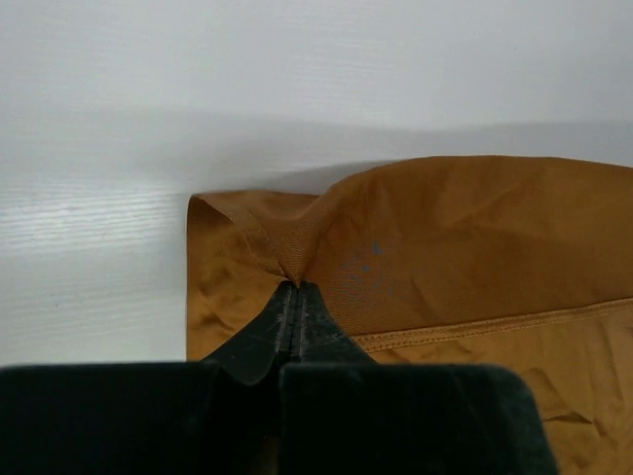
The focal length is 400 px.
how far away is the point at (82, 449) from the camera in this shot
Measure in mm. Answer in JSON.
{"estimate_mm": 29}
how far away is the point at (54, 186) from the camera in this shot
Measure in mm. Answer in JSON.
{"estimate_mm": 248}
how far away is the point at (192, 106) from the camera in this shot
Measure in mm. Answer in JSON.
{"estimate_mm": 267}
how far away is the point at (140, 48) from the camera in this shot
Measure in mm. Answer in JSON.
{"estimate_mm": 254}
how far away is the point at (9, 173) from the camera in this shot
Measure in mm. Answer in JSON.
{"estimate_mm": 240}
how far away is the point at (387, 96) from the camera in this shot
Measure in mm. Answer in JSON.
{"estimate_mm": 309}
